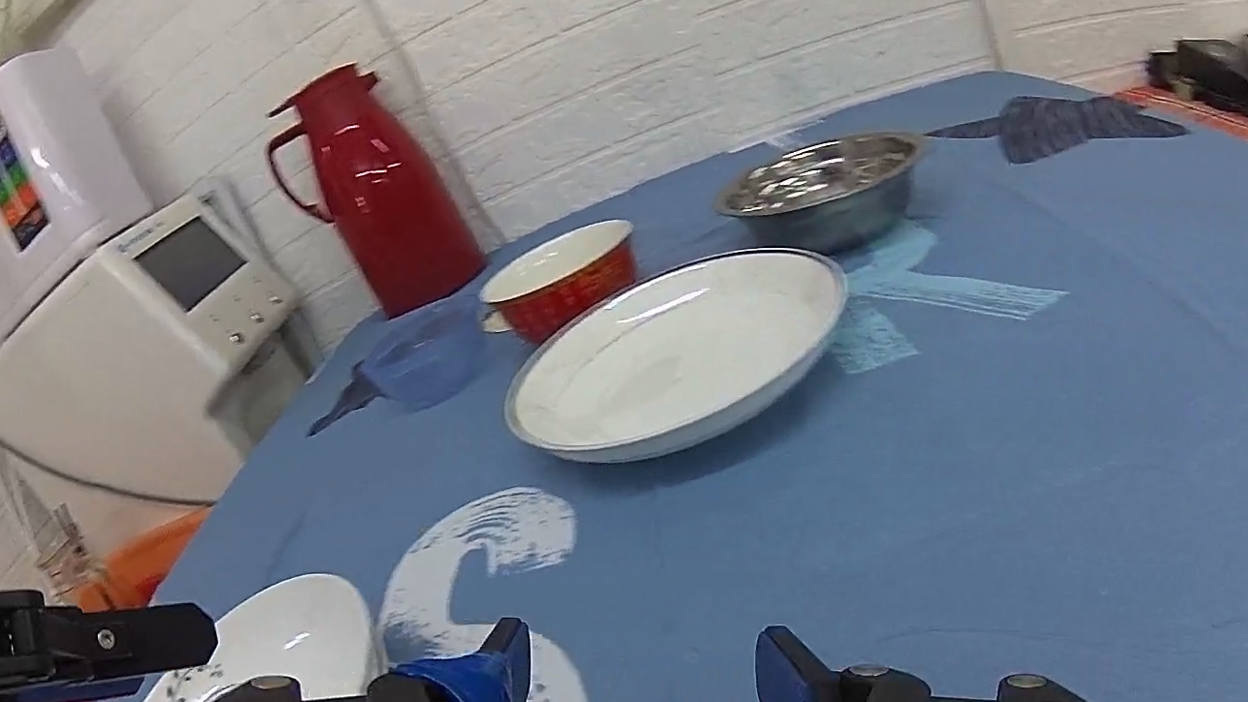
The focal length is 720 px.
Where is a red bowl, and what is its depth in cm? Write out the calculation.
Location: (563, 282)
Edge pixels: (500, 319), (630, 235)
Apparent size = sqrt((630 - 500)^2 + (319 - 235)^2) = 155 px
Actual size ≈ 10.0 cm
Distance from the camera = focal length * actual size / apparent size = 720 * 10.0 / 155 = 46.5 cm
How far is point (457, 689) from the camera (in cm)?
9.8
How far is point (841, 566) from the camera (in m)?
0.23
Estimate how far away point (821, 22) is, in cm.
72.0
